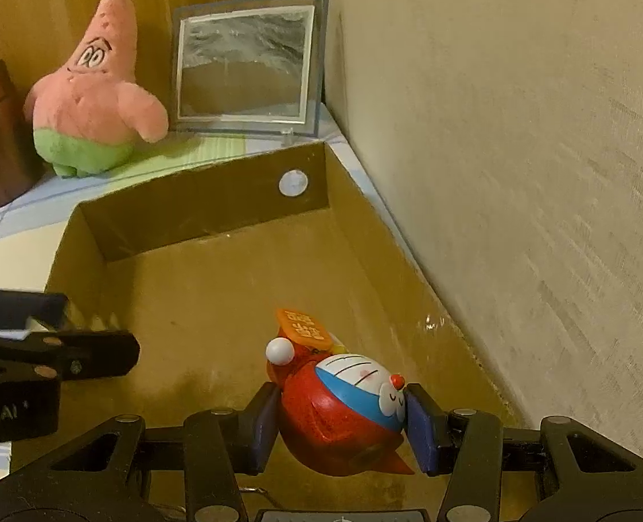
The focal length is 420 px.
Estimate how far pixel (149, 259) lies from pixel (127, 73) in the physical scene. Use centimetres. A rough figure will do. ~29 centimetres
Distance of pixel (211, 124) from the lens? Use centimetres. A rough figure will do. It's about 52 centimetres away.
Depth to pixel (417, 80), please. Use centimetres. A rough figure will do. Close to 27 centimetres.
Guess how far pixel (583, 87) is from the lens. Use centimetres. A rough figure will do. Pixel (583, 87) sits about 12 centimetres away.
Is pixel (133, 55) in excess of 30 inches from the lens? No.
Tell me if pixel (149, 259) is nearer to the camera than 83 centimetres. Yes.
